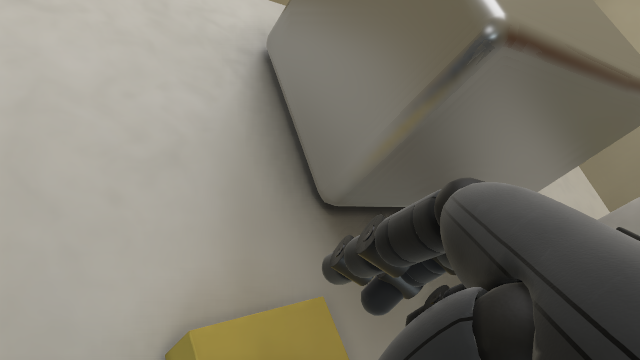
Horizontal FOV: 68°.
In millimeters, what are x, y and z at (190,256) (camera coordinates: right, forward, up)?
(-74, 272, -44)

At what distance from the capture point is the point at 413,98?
278mm

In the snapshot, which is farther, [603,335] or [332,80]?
[332,80]

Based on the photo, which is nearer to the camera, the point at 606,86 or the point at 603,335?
the point at 603,335

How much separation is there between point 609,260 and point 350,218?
0.291m

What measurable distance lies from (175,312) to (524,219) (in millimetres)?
203

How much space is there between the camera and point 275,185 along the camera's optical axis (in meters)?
0.340

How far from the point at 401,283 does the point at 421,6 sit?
0.164 metres

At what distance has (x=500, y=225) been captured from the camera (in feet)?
0.322

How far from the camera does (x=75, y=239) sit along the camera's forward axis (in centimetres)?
24.2

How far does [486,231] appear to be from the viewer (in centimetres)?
10.1

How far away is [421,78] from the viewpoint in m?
0.273

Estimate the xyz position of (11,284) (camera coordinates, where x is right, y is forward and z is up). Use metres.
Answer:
(-0.141, 0.215, -0.048)

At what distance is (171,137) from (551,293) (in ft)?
0.913

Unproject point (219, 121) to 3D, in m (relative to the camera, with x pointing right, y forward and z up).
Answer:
(-0.074, 0.346, 0.043)

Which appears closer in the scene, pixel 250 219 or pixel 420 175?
pixel 250 219

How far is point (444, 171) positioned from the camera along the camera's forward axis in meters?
0.354

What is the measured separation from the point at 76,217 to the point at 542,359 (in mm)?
241

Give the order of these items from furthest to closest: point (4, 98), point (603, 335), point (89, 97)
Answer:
point (89, 97), point (4, 98), point (603, 335)

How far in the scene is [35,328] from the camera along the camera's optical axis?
21.1 centimetres

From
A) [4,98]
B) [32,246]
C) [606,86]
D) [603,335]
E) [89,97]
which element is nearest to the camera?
[603,335]

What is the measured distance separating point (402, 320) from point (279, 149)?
155mm

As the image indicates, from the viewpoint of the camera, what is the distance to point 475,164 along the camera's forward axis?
36.1 cm
